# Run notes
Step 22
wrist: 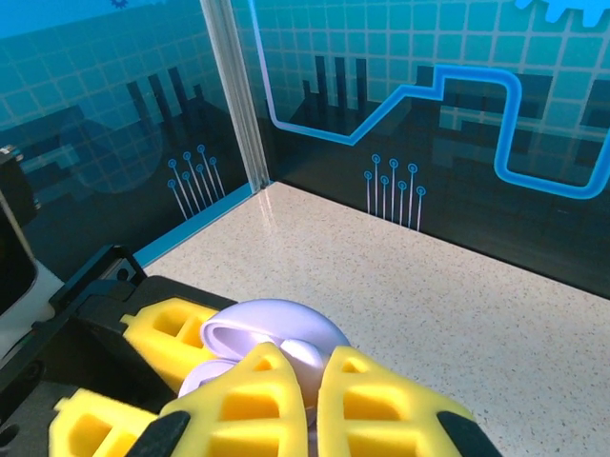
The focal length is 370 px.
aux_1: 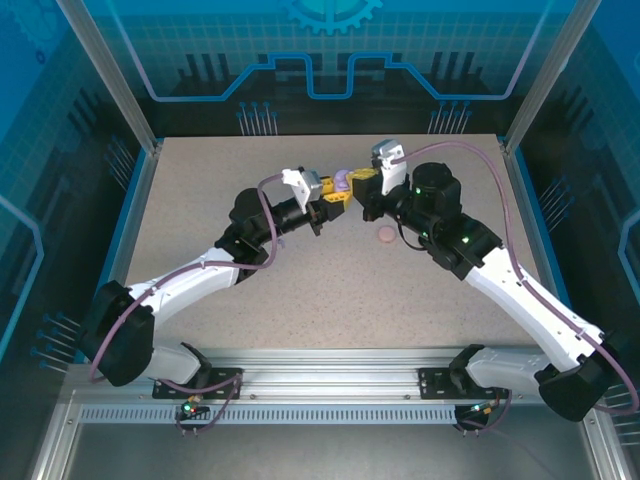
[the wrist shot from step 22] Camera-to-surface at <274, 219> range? 0.790 metres from the camera.
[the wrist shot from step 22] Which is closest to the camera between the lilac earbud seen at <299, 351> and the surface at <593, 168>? the lilac earbud seen at <299, 351>
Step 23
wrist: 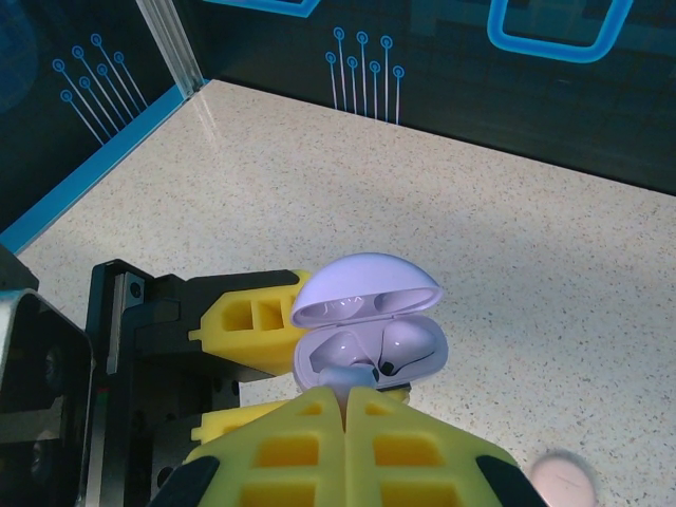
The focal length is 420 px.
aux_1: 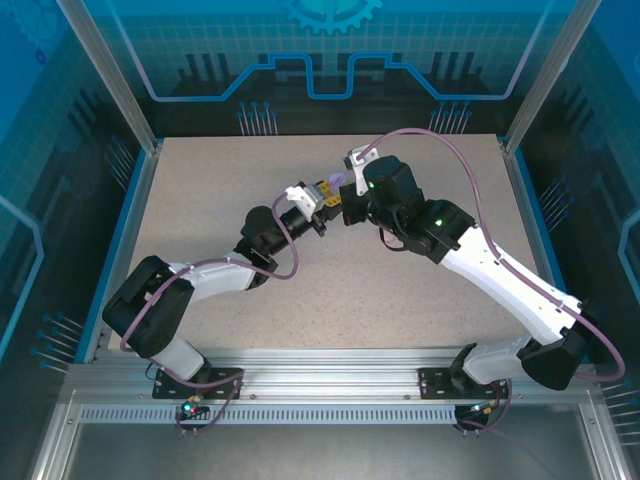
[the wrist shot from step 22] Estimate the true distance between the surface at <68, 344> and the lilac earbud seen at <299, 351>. They're about 0.087 metres apart.
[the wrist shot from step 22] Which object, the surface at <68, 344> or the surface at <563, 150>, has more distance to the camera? The surface at <563, 150> is the farther one.
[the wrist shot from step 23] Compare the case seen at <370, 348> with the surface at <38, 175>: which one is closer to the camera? That's the case seen at <370, 348>.
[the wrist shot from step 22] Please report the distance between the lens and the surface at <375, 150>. Its depth is about 0.671 metres.
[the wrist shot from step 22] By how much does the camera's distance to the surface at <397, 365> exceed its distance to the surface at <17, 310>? My estimate is 0.369 metres.
